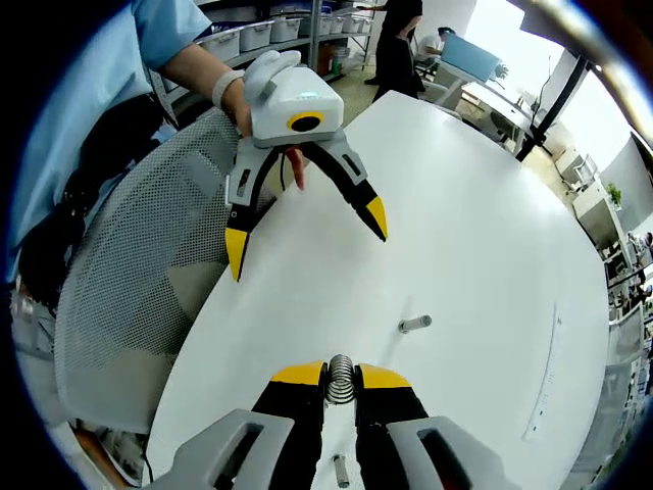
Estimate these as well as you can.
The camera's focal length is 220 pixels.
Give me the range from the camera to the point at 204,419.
Roughly 0.176 meters from the viewpoint.

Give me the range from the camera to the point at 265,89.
Roughly 0.115 meters from the viewpoint.

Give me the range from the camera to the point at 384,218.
Roughly 0.224 meters from the viewpoint.

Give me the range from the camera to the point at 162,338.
Roughly 0.230 meters from the viewpoint.

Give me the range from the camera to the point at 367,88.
Roughly 2.069 meters from the viewpoint.

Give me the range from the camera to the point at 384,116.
Roughly 0.420 meters from the viewpoint.

